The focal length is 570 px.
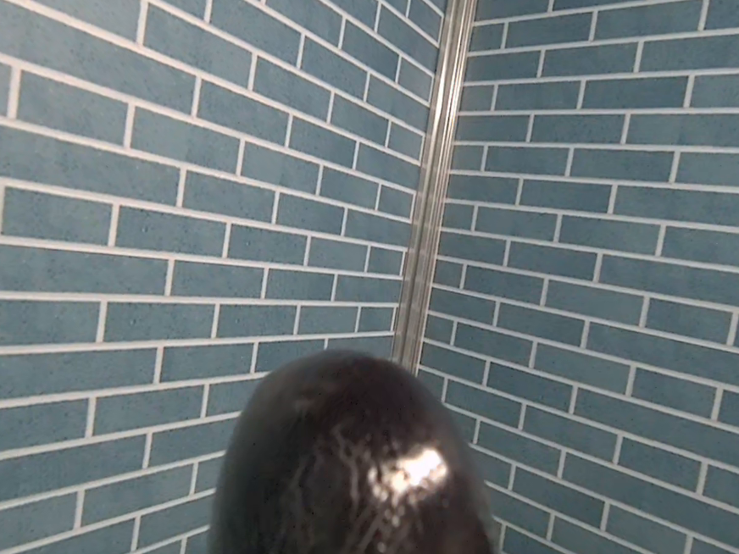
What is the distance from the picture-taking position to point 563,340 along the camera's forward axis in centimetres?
76.9

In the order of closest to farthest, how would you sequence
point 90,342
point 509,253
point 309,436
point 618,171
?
point 309,436, point 90,342, point 618,171, point 509,253

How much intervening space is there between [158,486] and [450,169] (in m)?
0.576

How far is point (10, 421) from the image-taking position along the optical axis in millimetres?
447

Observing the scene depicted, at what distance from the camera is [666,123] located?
2.304 ft

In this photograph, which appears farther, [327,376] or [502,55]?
[502,55]

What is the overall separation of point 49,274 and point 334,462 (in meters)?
0.462

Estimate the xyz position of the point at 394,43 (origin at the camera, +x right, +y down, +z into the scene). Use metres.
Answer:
(0.032, -0.292, 0.774)

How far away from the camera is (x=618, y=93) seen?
0.738 metres

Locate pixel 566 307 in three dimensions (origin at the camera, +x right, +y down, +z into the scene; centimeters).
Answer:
(26.3, 4.0, 76.7)

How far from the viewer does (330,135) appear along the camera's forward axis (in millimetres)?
704

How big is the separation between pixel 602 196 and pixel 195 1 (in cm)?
53.1

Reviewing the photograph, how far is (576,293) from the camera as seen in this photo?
76.0 centimetres

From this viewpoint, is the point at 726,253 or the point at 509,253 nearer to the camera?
the point at 726,253

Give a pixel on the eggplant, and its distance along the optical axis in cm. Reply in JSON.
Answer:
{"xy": [353, 542], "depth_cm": 6.7}

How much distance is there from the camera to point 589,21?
0.764 meters

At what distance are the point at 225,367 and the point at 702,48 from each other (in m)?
0.652

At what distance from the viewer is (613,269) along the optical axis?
734 mm
